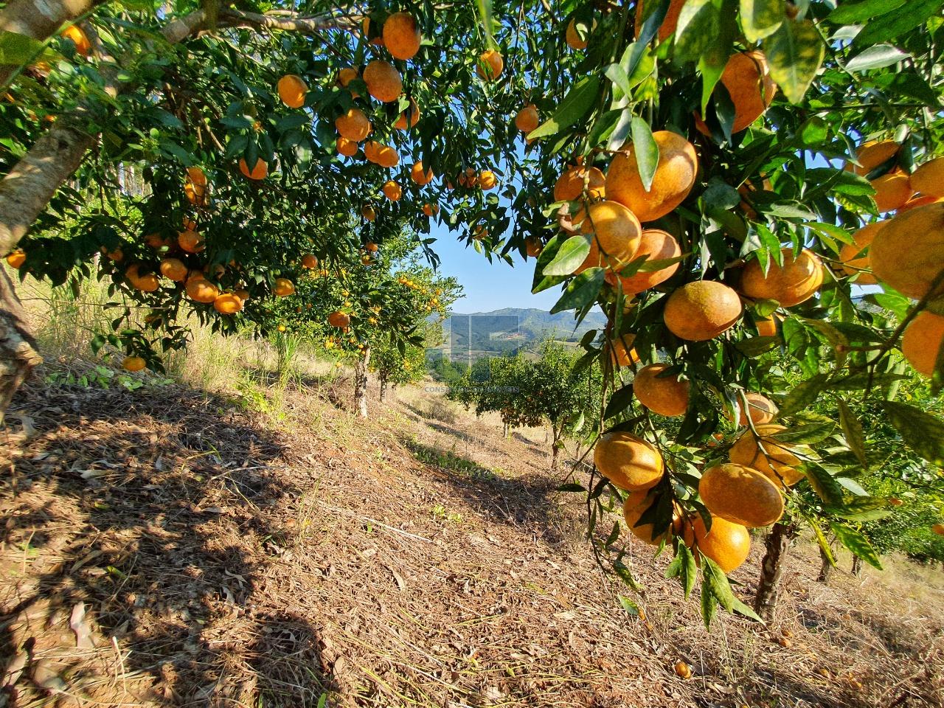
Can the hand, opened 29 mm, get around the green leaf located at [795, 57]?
No.

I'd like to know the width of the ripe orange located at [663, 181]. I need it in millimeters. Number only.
75

